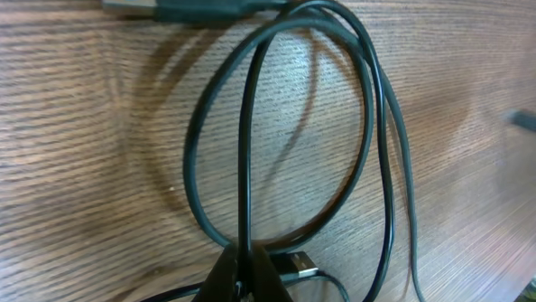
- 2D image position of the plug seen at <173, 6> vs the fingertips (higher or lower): higher
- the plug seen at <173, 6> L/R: left
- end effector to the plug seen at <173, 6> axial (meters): 0.023
